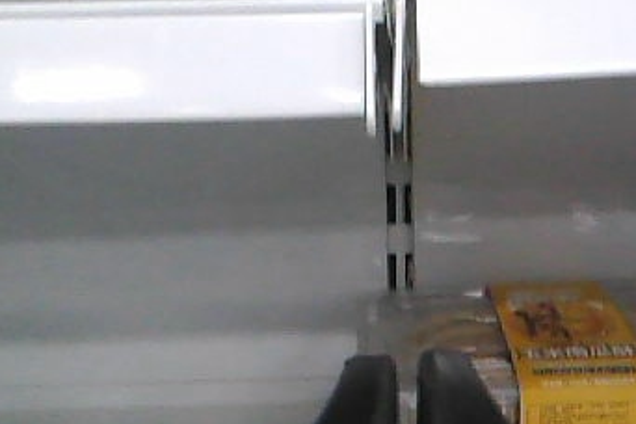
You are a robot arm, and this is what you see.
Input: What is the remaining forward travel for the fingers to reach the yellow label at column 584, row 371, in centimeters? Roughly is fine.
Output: 33cm in the pointing direction.
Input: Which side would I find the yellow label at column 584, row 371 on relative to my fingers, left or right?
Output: Right, as far as I can tell.
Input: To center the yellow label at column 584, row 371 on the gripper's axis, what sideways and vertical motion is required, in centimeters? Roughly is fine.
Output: The gripper should go 10cm to the right and 20cm down.
